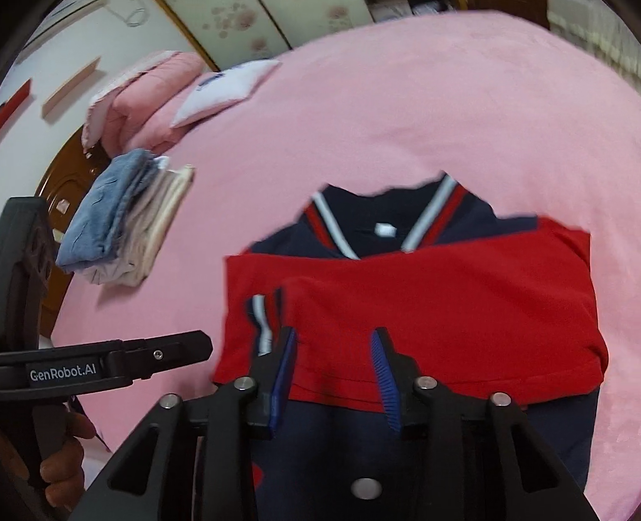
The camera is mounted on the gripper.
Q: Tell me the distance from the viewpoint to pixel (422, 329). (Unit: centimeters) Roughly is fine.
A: Pixel (422, 329) sits about 13 cm away.
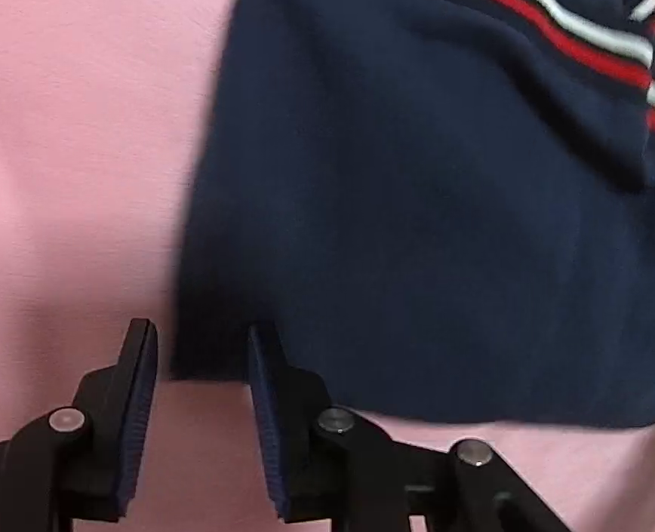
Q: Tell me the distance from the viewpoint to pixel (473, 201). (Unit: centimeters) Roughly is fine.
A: Pixel (473, 201) sits about 15 cm away.
